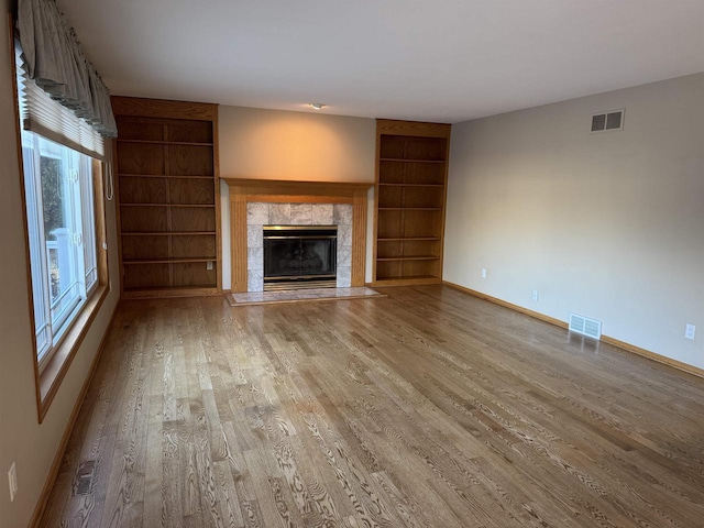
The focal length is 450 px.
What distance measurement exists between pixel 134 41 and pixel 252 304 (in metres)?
3.10

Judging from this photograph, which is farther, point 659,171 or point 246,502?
point 659,171

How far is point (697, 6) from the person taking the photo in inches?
92.7

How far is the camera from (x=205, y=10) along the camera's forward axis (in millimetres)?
2562

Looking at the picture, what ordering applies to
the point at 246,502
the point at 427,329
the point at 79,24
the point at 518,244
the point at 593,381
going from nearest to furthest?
the point at 246,502
the point at 79,24
the point at 593,381
the point at 427,329
the point at 518,244

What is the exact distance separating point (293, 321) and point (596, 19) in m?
3.64

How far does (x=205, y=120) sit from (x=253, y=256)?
1823 mm

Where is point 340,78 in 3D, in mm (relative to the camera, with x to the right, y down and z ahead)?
(-104, -1677, 4090)

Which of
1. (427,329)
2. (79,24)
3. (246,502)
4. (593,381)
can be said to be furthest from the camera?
(427,329)

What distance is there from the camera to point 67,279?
3.31 metres

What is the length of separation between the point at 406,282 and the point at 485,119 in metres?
2.58

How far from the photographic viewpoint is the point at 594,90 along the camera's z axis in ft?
14.1

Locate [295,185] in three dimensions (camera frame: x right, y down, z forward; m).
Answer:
(-0.76, -1.05, 6.04)

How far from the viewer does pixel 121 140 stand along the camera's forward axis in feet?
17.9

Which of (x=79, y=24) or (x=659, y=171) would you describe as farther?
(x=659, y=171)

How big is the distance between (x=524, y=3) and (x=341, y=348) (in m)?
2.90

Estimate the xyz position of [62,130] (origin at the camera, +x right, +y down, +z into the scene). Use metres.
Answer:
(-1.75, -0.81, 2.73)

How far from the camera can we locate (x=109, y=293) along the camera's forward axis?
177 inches

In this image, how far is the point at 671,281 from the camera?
12.7 ft

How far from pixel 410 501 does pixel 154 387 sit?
1.99 m

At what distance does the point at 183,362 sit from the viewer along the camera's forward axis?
11.9 feet

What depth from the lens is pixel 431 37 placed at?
2930 mm

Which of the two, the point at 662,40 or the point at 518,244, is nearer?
the point at 662,40
